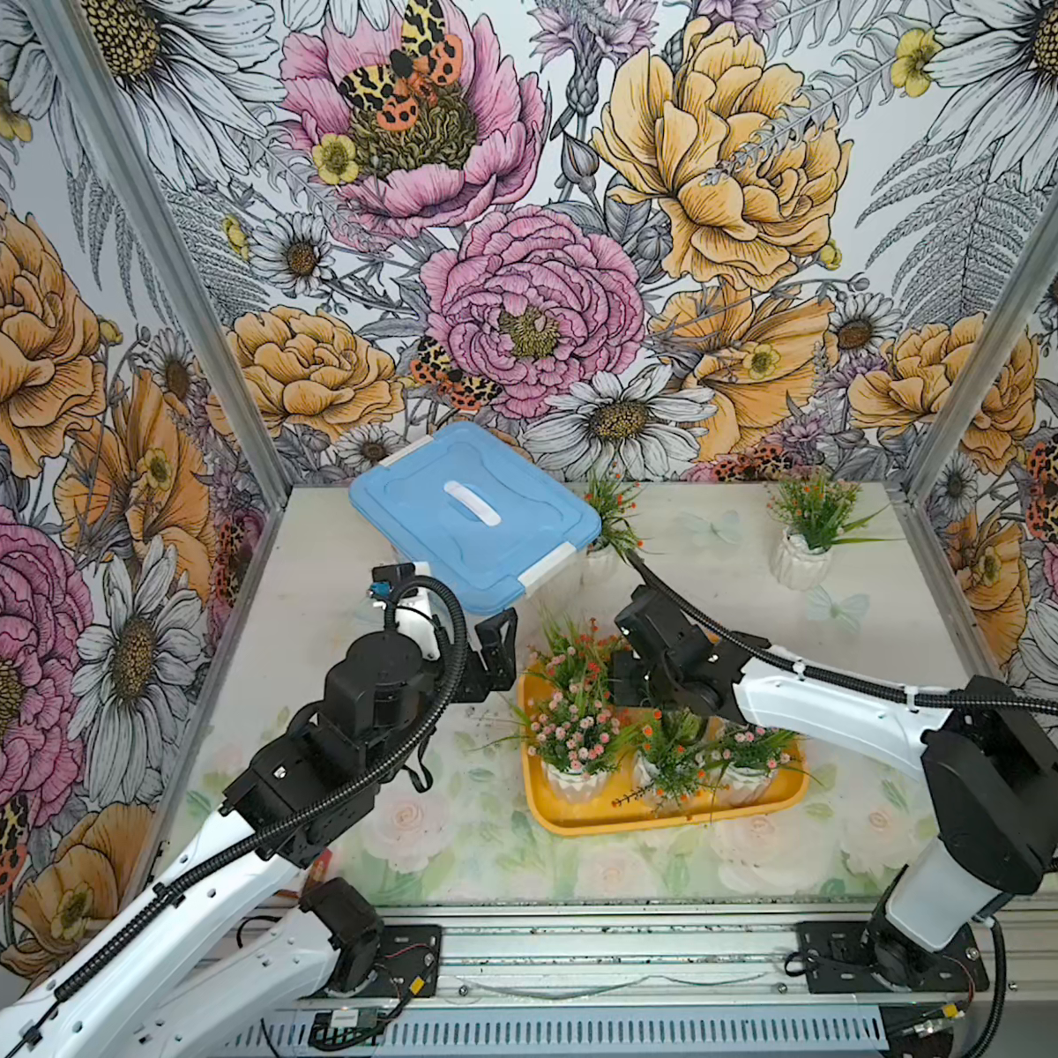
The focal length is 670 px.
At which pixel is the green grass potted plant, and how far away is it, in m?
(814, 507), 1.048 m
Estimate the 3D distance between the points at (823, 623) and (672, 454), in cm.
40.4
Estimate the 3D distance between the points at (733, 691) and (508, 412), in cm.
71.0
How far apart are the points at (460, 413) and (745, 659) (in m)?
0.73
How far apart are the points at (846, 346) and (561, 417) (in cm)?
47.9
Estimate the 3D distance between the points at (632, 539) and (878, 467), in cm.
56.6
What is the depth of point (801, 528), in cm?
104.8
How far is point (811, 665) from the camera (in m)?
0.58
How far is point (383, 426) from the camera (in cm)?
118.9
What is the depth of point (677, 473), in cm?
127.6
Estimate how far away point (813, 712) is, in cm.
56.0
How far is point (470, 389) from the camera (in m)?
1.13
